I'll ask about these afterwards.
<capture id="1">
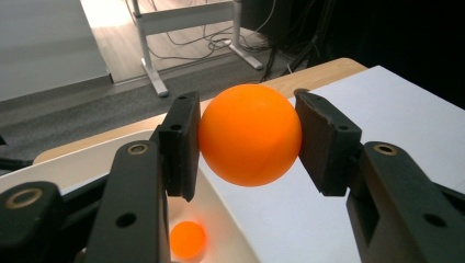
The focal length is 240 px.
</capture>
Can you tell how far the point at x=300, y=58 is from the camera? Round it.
6 feet
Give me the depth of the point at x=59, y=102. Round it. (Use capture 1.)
5 feet
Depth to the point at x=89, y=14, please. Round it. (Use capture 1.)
9 feet
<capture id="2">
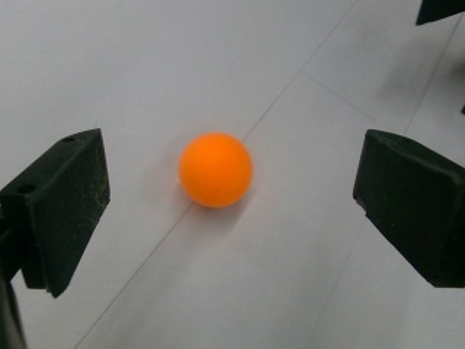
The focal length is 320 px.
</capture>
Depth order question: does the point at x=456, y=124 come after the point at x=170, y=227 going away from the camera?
Yes
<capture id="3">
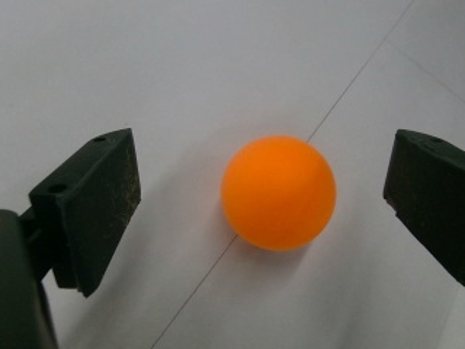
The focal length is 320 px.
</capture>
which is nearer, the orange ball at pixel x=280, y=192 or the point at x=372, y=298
The orange ball at pixel x=280, y=192
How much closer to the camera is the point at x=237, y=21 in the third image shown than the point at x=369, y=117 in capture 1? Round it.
1 foot
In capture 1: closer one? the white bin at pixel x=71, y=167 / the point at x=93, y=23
The white bin at pixel x=71, y=167
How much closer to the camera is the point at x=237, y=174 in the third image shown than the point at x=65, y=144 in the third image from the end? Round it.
4 feet
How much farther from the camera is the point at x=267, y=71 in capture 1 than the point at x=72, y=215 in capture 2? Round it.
6 feet
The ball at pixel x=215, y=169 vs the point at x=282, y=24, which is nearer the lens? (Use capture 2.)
The ball at pixel x=215, y=169
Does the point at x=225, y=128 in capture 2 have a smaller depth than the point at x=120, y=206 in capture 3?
No
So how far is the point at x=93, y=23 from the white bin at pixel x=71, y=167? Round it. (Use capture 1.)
10 feet
